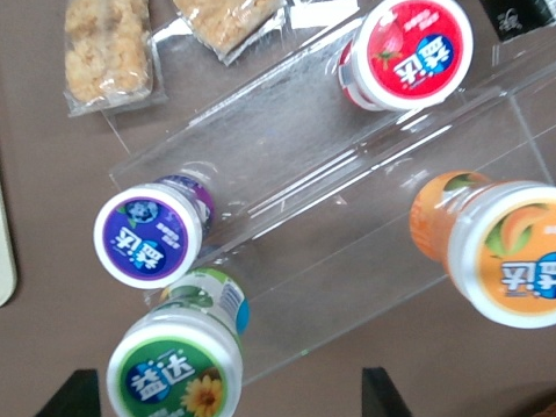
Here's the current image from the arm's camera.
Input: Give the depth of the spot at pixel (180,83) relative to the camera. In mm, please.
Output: 382
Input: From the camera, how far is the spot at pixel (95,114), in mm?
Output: 388
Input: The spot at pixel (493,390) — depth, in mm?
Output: 425
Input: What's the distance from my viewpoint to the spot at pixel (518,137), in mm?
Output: 242
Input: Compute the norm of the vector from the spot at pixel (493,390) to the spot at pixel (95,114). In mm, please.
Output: 448
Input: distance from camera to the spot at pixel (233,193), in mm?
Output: 396
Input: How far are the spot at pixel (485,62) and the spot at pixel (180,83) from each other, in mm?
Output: 255
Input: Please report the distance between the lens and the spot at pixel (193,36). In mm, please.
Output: 374
